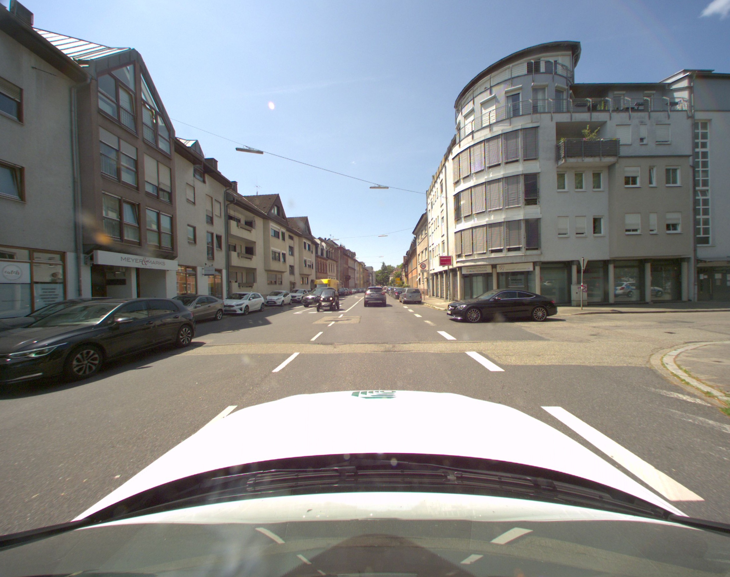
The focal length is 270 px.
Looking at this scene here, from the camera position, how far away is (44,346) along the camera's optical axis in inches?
189

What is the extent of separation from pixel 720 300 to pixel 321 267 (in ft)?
165

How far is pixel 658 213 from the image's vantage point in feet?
53.8

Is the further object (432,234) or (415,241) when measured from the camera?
(415,241)

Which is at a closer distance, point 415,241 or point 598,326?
point 598,326

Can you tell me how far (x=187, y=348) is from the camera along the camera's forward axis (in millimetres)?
7468

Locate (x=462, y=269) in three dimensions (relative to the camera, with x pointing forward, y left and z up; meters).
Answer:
(20.42, -6.89, 1.27)

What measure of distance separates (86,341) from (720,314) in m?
21.7

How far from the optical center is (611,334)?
829cm

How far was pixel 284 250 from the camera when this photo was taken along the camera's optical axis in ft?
116

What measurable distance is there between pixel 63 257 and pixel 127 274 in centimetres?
307

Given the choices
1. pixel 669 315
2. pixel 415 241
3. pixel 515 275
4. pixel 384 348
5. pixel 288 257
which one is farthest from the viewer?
pixel 415 241

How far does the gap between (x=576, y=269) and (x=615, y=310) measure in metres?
6.14

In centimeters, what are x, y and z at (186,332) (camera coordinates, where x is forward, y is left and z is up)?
(779, 524, -129)

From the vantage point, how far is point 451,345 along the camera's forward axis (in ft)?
23.2

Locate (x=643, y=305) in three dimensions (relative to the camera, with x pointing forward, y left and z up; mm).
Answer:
(16222, -16226, -1073)

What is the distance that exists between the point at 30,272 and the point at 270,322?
8500 millimetres

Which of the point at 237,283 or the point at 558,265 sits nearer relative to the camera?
the point at 558,265

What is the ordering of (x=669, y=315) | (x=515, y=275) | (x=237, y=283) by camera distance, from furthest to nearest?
1. (x=237, y=283)
2. (x=515, y=275)
3. (x=669, y=315)

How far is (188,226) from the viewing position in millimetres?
19109

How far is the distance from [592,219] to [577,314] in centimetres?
677

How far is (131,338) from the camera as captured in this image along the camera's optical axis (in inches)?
234

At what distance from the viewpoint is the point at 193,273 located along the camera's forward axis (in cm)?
1955
